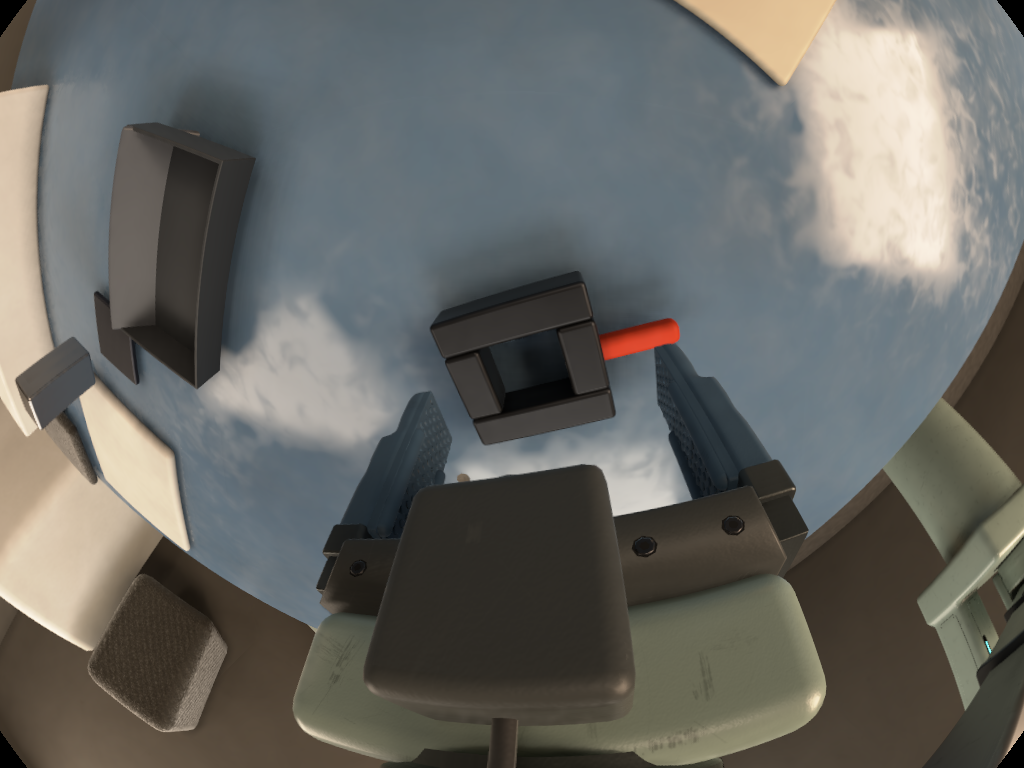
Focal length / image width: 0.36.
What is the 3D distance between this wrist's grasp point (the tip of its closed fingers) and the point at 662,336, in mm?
88

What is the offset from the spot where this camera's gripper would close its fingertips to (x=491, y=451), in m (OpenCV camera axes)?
(-0.030, 0.047, 0.126)

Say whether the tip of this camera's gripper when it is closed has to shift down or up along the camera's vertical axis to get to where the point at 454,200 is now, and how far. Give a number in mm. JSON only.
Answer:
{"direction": "up", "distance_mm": 109}

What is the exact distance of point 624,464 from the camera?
0.282m

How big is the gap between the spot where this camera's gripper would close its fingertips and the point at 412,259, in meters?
0.122

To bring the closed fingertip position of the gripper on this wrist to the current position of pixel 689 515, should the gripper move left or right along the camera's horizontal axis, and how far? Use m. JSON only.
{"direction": "right", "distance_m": 0.020}

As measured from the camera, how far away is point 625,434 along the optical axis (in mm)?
266

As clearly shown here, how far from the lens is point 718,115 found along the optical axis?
15.0cm

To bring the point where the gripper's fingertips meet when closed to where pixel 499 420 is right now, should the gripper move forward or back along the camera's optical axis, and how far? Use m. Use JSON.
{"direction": "forward", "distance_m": 0.075}

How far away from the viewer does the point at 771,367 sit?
0.227 m

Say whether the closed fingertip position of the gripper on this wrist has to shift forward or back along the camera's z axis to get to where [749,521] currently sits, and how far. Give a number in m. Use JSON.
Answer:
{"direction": "back", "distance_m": 0.100}

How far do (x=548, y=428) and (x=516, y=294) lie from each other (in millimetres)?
86

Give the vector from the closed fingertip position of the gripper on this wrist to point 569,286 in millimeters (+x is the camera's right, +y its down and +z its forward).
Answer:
(15, -56, 29)

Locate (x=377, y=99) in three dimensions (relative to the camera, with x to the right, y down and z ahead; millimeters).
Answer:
(-77, -162, 160)

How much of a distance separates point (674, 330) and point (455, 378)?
13.1 cm

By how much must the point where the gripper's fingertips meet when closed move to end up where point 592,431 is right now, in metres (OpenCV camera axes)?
(0.044, 0.029, 0.109)

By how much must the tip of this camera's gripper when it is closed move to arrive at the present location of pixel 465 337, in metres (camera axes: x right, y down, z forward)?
(-0.040, -0.031, 0.047)

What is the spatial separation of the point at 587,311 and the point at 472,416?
96 mm

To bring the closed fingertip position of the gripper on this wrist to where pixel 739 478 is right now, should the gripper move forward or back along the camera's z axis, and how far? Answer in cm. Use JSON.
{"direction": "back", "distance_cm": 8.0}

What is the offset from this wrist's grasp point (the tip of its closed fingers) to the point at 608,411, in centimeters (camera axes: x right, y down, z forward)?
(4.5, 1.2, 6.6)
